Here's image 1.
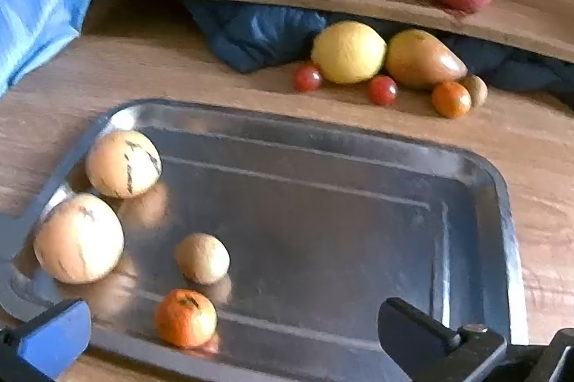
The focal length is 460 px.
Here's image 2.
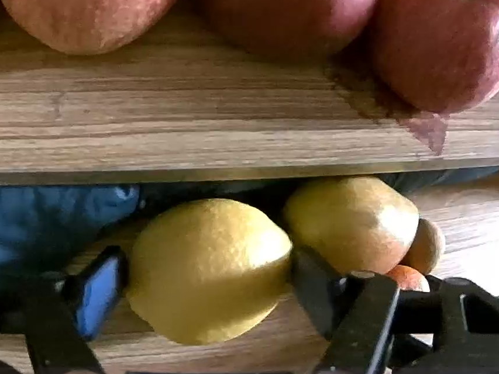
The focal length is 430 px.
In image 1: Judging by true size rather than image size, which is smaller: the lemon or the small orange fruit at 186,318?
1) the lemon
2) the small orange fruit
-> 2
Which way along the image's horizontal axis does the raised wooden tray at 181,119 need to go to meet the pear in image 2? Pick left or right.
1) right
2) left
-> 1
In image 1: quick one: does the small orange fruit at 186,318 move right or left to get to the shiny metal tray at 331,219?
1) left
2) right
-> 2
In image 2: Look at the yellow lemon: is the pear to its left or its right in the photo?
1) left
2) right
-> 2
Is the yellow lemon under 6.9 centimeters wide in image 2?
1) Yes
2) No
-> 1
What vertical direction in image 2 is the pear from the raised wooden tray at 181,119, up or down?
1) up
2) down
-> 2
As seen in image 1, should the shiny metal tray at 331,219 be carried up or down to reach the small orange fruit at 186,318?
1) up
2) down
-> 2
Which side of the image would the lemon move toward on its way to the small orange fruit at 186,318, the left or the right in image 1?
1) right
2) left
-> 2
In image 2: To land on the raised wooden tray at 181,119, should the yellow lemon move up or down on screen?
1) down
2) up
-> 2
